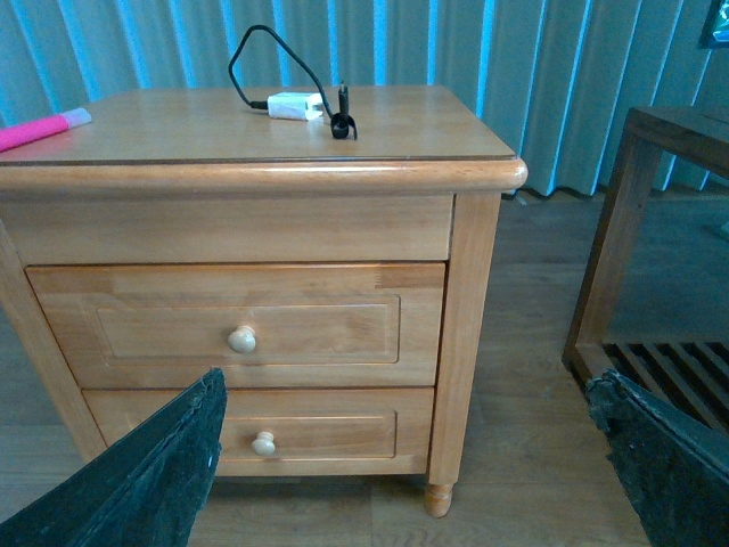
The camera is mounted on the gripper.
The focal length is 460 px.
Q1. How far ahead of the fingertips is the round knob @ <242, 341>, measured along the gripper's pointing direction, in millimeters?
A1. 255 millimeters

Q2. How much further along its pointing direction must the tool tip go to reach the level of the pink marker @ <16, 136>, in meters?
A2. 0.317 meters

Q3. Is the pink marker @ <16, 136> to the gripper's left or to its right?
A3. left

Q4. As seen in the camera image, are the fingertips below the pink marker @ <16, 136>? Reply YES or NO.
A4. YES

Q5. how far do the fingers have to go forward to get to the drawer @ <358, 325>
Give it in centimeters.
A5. 27.6 centimeters

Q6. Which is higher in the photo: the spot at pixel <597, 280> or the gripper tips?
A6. the spot at pixel <597, 280>

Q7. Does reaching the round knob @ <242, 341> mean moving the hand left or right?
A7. left

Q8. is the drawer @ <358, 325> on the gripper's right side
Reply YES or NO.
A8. NO

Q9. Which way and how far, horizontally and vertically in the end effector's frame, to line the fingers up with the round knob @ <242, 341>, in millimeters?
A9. 122 millimeters to the left, 188 millimeters down

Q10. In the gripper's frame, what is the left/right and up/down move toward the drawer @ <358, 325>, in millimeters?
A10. 16 millimeters to the left, 184 millimeters down

